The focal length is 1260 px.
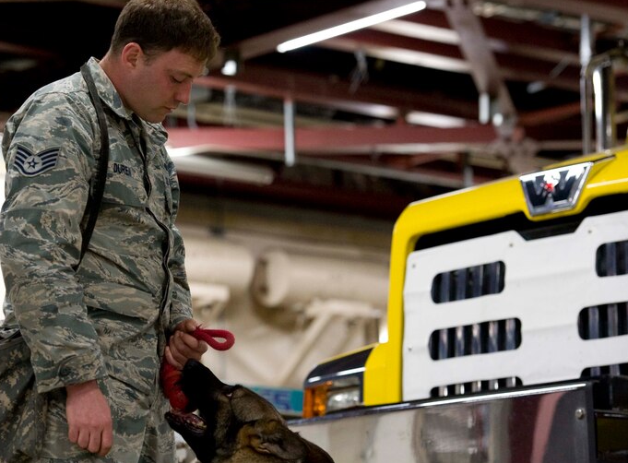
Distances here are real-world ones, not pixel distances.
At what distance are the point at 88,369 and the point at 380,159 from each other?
39.2ft

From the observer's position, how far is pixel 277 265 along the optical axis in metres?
15.0

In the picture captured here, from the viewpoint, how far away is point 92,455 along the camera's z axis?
120 inches

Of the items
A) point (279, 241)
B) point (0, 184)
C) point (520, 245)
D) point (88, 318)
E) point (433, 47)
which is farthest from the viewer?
point (279, 241)

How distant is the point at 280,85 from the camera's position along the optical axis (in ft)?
39.6

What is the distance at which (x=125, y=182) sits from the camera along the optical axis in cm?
324

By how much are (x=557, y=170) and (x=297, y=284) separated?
10.3m

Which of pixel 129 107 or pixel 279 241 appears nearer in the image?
pixel 129 107

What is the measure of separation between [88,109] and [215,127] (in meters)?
9.31

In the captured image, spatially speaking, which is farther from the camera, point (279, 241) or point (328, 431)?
point (279, 241)

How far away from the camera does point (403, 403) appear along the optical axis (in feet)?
14.8

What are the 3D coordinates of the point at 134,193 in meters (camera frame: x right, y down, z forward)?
(-0.46, -0.10, 3.25)

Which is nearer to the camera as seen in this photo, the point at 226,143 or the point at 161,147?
the point at 161,147

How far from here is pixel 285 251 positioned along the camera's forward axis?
15231 millimetres

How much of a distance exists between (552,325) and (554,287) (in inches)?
5.6

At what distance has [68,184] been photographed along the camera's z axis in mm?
3066

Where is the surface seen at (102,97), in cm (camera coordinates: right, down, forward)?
(-55, -35, 327)

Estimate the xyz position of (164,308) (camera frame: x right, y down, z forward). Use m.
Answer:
(-0.40, 0.20, 3.36)

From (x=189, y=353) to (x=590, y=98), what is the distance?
131 inches

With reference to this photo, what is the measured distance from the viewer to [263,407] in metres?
4.17

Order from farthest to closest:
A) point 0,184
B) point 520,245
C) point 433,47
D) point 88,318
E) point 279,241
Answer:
1. point 279,241
2. point 433,47
3. point 0,184
4. point 520,245
5. point 88,318

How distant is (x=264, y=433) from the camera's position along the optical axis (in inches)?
159

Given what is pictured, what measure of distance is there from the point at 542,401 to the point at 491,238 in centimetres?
107
